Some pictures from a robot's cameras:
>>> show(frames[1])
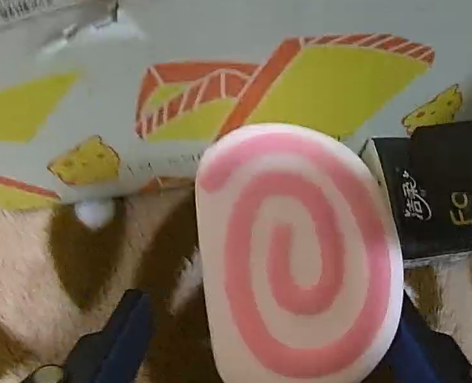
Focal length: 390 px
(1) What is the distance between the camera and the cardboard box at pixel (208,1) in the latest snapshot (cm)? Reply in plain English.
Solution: I'd estimate 8.0 cm.
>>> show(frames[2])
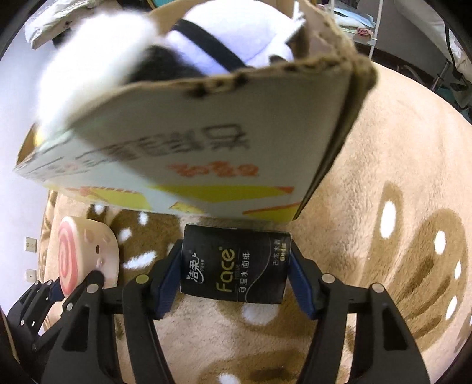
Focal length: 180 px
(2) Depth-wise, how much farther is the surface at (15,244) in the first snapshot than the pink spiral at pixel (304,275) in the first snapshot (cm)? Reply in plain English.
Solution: by 5.2 cm
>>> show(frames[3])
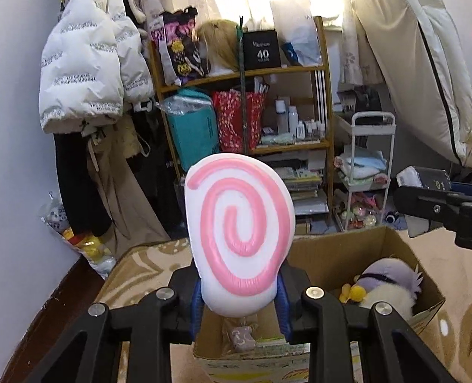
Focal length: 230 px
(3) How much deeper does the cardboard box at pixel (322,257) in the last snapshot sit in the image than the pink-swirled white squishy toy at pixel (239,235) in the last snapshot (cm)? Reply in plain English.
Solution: 17.7 cm.
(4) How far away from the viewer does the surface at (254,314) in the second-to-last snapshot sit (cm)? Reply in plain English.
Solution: Somewhere near 11.1 cm.
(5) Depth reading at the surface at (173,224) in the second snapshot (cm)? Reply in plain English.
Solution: Its depth is about 14.0 cm.
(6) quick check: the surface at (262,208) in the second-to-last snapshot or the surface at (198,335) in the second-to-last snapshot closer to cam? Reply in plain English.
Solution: Should be the surface at (262,208) in the second-to-last snapshot.
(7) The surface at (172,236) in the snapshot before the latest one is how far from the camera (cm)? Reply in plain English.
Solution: I'd estimate 13.8 cm.
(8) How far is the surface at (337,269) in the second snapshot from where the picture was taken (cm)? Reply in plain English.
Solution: I'd estimate 10.4 cm.
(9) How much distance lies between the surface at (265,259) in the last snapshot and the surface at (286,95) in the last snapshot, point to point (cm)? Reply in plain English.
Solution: Straight line: 110.9 cm.
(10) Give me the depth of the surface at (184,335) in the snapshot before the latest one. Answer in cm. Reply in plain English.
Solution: It's roughly 11.4 cm from the lens.
